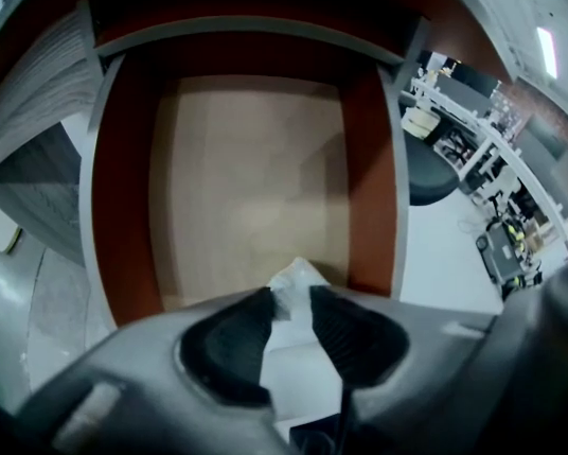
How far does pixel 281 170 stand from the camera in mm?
124

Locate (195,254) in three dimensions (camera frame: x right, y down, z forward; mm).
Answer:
(-71, 22, 119)

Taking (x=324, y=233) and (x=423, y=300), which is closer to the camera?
(x=324, y=233)

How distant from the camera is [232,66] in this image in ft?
0.30

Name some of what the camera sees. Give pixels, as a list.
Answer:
- drawer (114, 206)

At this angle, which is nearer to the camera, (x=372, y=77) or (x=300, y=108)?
(x=372, y=77)

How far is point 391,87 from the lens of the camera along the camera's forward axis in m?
0.07

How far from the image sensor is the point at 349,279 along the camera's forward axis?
148 mm

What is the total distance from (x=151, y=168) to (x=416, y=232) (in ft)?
3.42

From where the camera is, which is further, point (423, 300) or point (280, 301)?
point (423, 300)

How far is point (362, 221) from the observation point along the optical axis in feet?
0.41

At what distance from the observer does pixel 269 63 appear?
92mm

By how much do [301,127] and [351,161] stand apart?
54 mm

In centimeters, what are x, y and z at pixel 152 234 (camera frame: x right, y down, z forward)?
(-10.6, 0.9, 10.8)

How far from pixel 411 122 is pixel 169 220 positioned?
275.2cm

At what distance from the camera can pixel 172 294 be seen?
11.9cm

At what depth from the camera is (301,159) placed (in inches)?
4.94
